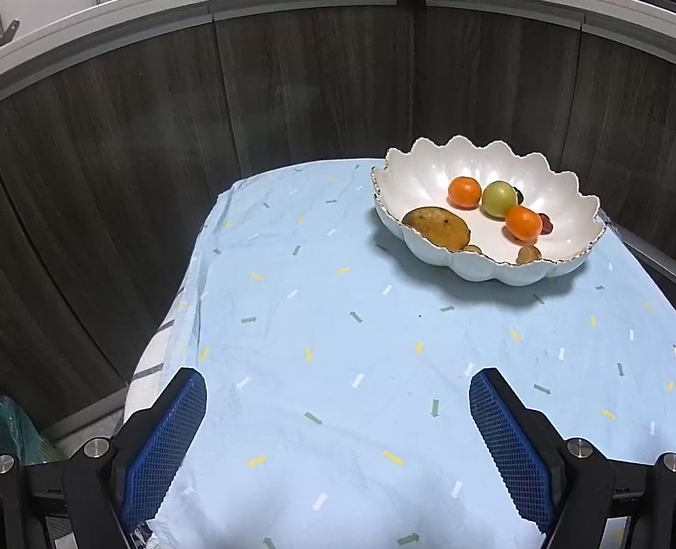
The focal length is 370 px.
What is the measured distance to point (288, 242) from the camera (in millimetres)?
441

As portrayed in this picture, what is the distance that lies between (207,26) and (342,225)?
38.5cm

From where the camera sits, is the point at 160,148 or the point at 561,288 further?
the point at 160,148

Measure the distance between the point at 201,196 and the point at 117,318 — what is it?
0.290 meters

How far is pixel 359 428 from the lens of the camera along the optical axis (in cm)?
26.3

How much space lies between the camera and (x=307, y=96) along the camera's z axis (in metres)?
0.638

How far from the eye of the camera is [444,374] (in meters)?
0.296

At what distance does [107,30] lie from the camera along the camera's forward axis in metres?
0.368

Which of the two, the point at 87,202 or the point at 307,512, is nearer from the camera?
the point at 307,512

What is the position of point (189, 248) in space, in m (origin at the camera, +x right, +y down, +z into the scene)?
(-0.278, -0.049, 0.661)

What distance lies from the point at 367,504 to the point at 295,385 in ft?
0.378

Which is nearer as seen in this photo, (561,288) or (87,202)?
(561,288)

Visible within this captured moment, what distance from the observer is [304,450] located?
0.251 metres

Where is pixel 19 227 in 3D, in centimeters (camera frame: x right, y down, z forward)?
(-50.4, -7.3, 42.4)

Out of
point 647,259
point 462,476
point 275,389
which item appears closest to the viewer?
point 462,476

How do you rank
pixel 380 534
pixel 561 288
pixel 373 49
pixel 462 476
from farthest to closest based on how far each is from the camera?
pixel 373 49 → pixel 561 288 → pixel 462 476 → pixel 380 534

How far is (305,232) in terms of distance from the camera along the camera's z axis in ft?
1.492

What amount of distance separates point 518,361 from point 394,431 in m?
0.130

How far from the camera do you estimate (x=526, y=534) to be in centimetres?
18.3

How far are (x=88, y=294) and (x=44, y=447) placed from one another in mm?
362

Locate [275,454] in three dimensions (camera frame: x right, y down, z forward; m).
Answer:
(-0.046, 0.133, 0.248)

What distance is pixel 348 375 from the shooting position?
0.991 feet

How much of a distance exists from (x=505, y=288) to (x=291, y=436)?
0.858 ft
